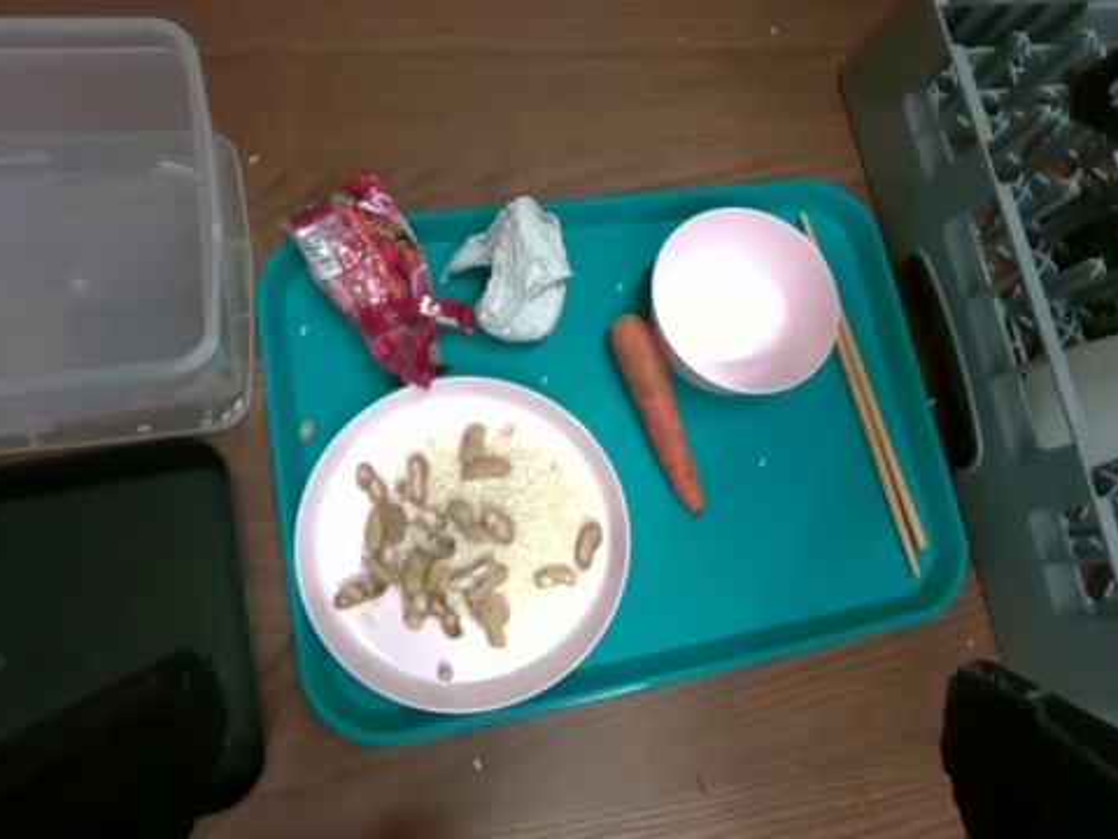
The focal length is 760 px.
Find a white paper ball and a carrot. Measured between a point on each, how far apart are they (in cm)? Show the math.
White paper ball: pixel (515, 264), depth ≈ 43.4 cm
Carrot: pixel (657, 409), depth ≈ 45.9 cm
Gap across the image ≈ 11.7 cm
Depth gap = 45.9 − 43.4 = 2.5 cm
Total distance = √(gap across the image² + depth gap²) = √(11.7² + 2.5²) = 12.0 cm
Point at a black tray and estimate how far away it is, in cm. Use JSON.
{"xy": [29, 630], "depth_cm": 39.4}
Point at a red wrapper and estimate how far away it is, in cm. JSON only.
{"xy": [376, 276], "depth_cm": 43.9}
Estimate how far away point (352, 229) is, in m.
0.439
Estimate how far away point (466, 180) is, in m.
0.497
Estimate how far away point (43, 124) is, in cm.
42.3
